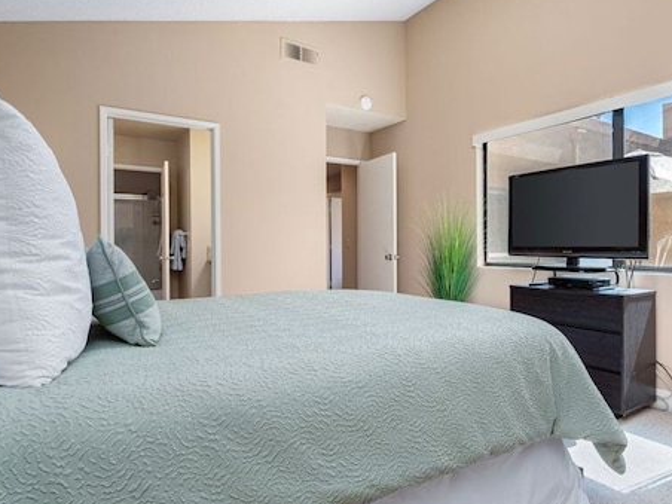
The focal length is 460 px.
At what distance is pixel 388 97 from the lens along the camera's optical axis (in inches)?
196

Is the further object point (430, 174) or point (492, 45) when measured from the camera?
point (430, 174)

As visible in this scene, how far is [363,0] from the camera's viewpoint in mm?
4321

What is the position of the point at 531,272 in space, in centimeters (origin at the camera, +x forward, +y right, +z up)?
(362, 158, -17)

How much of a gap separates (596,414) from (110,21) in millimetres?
4097

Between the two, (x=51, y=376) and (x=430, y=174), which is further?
(x=430, y=174)

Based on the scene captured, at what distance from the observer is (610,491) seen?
1.77m

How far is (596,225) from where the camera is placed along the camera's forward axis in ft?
9.34

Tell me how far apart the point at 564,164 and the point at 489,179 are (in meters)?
0.71

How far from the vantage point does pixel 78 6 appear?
3.34 meters

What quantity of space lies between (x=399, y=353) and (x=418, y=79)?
432 cm

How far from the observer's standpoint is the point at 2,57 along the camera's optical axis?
11.2 ft

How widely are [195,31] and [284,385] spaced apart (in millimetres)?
3870

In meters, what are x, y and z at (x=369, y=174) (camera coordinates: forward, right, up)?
(5.30, 0.40, 0.89)

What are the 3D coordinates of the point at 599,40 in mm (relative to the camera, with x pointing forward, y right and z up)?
(3103, 1853, 1478)

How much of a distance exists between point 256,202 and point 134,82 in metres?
1.34

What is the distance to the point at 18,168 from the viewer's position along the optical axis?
0.97 meters

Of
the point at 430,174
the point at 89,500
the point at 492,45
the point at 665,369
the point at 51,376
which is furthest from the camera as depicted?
the point at 430,174

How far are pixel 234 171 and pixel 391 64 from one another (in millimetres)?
2145

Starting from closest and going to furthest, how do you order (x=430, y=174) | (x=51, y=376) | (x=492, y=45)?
1. (x=51, y=376)
2. (x=492, y=45)
3. (x=430, y=174)

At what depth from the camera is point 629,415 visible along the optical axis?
262 centimetres

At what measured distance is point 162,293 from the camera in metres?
5.56
